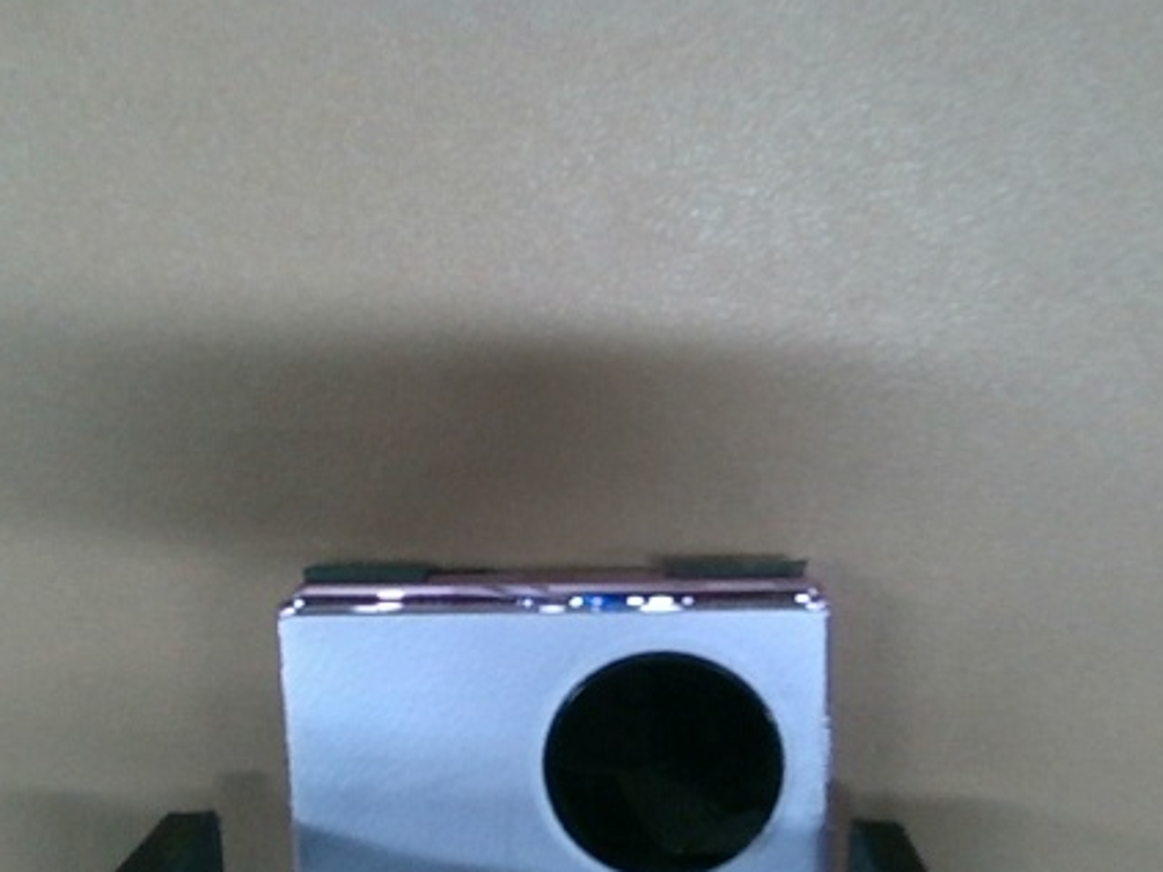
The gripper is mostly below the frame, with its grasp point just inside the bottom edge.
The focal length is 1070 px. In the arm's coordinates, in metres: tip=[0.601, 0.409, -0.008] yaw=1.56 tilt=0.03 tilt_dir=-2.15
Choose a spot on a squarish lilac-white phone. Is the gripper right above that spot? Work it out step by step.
Squarish lilac-white phone: pixel (554, 865)
Going straight down, the gripper lands at: (544, 842)
Gap right in the image ≈ 0.003 m
Gap up in the image ≈ 0.006 m, ignoring height (the point only appears below the landing spot because of the viewpoint)
Image right, in the arm's axes = (cos(yaw), sin(yaw)) = (cos(1.56), sin(1.56)) = (0.011, 1.000)
Image up, in the arm's axes = (-sin(yaw), cos(yaw)) = (-1.000, 0.011)
Move = gap right × image right + gap up × image up = 0.003 × (0.011, 1.000) + 0.006 × (-1.000, 0.011) = (-0.006, 0.003) m
Target = tip + move = (0.601, 0.409) + (-0.006, 0.003) = (0.595, 0.412) m
Distance to move = √((-0.006)² + 0.003²) = 0.007 m
Lined up (within 0.02 m)? 0.007 < 0.02, so yes
